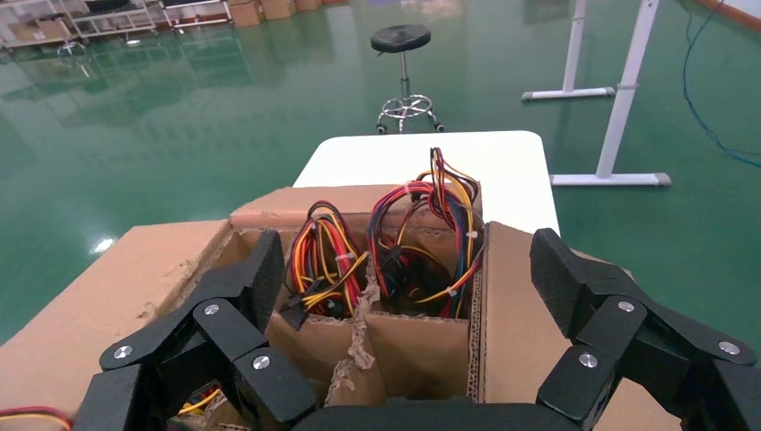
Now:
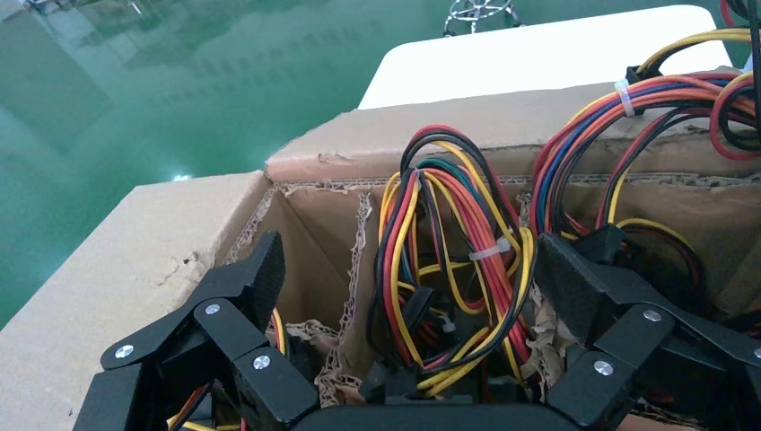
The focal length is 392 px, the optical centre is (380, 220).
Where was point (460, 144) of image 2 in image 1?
[333, 210]
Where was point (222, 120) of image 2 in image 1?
[163, 183]
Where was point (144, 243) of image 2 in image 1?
[149, 258]
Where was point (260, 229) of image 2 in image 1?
[223, 252]
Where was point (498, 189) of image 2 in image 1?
[348, 233]
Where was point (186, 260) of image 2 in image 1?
[180, 264]
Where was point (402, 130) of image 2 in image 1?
[310, 201]
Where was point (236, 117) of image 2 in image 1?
[178, 181]
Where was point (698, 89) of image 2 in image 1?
[425, 192]
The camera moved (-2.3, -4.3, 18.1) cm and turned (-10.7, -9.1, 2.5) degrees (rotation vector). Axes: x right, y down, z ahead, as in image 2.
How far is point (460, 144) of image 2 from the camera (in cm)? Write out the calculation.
Same point in image 1: (333, 210)
Lens distortion: small
Corrected for the turn = (333, 210) rotated by (10.7, 9.1, -2.5) degrees = (393, 136)
Shift in x = 393 − 460 = -67 px
Pixels from centre = 393 − 380 = 13 px
Depth = (focal length × move right − pixels from centre × move ahead) / shift = (392 × (-2.3) − 13 × 18.1) / (-67) = (-901.6 − 235.3) / (-67) = -1136.9 / (-67) = 17.0 cm
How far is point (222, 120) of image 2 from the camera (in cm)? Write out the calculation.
Same point in image 1: (163, 183)
Lens distortion: small
Corrected for the turn = (163, 183) rotated by (10.7, 9.1, -2.5) degrees = (230, 120)
Shift in x = 230 − 222 = 8 px, too small to triangulate
Estimated depth ≈ 236.3 cm
